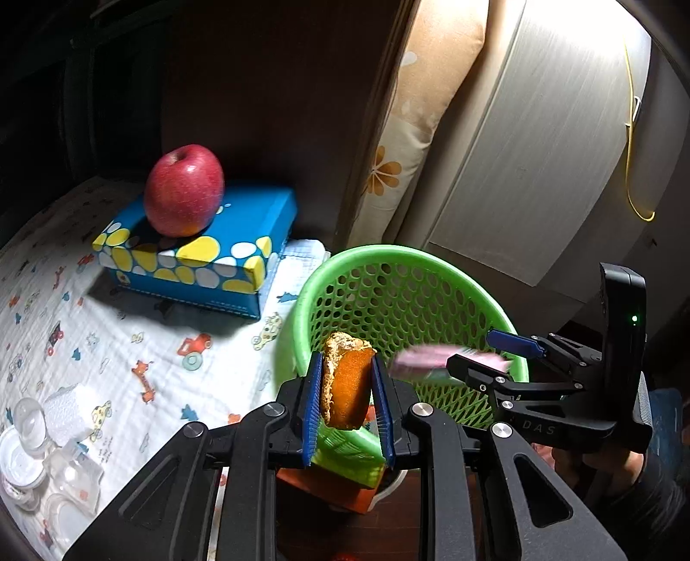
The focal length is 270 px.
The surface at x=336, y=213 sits three hundred forty-four millimetres from the camera.
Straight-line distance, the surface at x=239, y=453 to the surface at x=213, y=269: one hundred ninety-one millimetres.
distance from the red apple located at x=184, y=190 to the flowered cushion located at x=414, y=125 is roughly five hundred three millimetres
